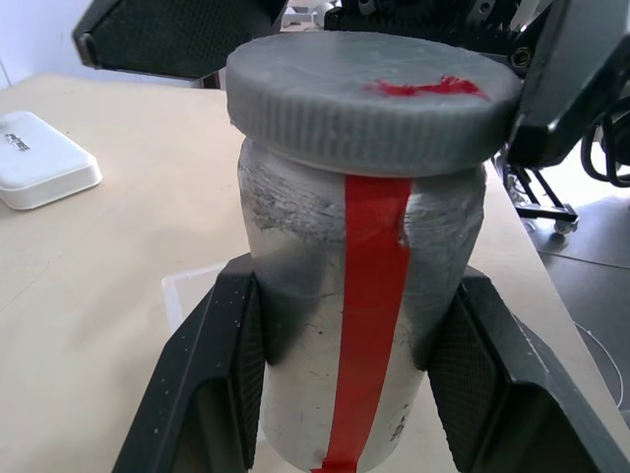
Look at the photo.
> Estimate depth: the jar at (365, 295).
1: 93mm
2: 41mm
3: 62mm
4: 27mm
3: 62mm
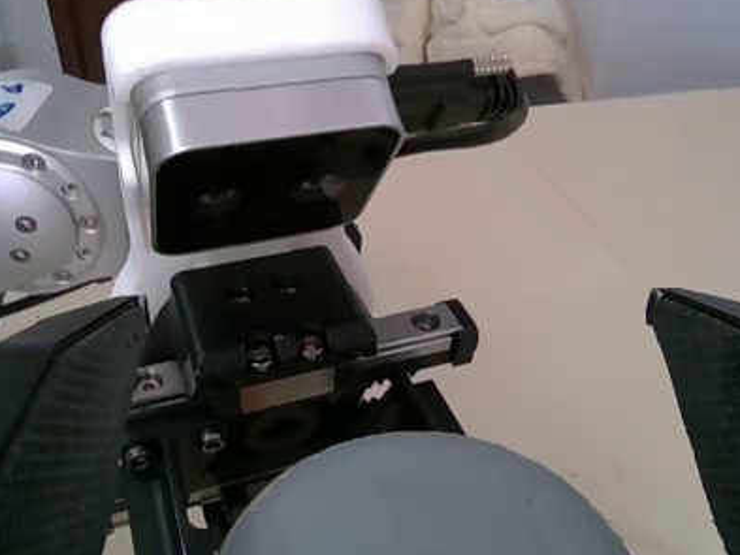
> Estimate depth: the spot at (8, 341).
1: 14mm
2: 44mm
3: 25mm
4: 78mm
4: 78mm
